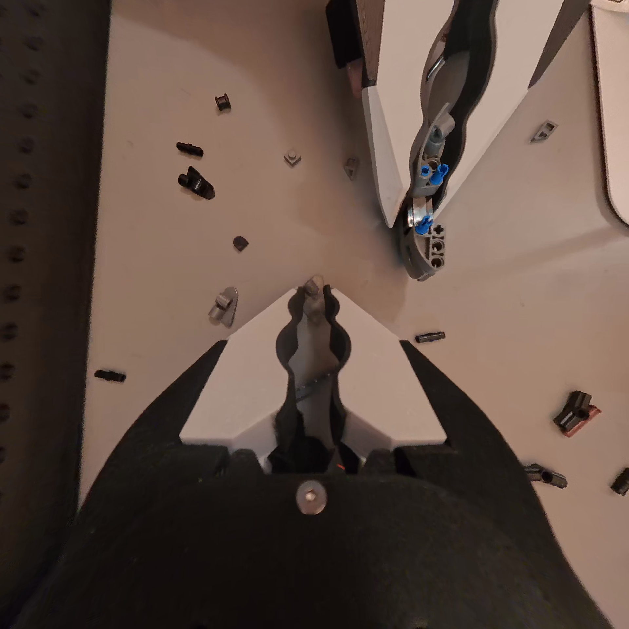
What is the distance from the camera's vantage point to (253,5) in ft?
0.596

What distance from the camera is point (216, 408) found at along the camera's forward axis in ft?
0.230

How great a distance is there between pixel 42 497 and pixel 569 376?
0.306 meters

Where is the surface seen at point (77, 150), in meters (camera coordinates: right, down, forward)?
(-0.146, -0.101, 0.163)

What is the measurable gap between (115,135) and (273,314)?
0.179m

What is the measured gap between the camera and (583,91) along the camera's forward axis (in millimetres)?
173

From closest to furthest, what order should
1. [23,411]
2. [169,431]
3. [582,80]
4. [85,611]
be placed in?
[85,611]
[169,431]
[23,411]
[582,80]

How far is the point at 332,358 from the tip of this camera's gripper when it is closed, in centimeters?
4.4

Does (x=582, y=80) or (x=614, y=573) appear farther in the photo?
(x=582, y=80)

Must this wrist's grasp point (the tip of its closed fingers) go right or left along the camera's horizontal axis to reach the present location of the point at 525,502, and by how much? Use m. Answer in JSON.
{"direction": "right", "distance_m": 0.042}

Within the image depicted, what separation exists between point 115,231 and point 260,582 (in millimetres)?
201

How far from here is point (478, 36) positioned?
0.345ft

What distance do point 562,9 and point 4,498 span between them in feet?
1.074

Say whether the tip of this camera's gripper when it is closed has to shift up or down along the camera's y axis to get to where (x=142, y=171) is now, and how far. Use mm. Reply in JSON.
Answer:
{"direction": "up", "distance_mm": 79}

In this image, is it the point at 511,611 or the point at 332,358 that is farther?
the point at 332,358

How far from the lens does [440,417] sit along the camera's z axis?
69 mm

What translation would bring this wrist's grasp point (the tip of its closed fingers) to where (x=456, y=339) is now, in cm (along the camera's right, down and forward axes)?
(8.7, 3.0, 0.9)

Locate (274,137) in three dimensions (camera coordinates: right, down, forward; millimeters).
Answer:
(-26, -117, 174)

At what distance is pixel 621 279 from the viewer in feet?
0.532

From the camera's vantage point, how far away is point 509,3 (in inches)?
3.70

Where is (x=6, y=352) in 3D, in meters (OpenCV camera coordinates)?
(-0.168, 0.021, 0.144)

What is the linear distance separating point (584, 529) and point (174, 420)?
0.747ft

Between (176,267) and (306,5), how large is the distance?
0.200 metres

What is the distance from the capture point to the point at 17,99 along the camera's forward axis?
0.156m

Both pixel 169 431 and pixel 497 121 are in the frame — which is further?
pixel 497 121

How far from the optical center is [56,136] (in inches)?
6.20

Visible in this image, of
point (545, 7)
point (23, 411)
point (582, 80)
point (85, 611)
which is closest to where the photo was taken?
point (85, 611)
